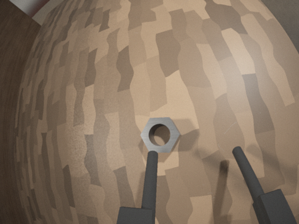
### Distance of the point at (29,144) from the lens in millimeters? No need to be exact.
233

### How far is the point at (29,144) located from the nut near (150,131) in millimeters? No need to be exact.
285

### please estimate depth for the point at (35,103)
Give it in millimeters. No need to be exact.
249

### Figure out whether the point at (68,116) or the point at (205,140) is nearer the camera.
point at (205,140)

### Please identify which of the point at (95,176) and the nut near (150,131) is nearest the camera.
nut near (150,131)

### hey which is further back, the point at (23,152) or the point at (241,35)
point at (23,152)

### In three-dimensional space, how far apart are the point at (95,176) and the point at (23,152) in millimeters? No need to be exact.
242

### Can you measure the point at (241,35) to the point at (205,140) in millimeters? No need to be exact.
140

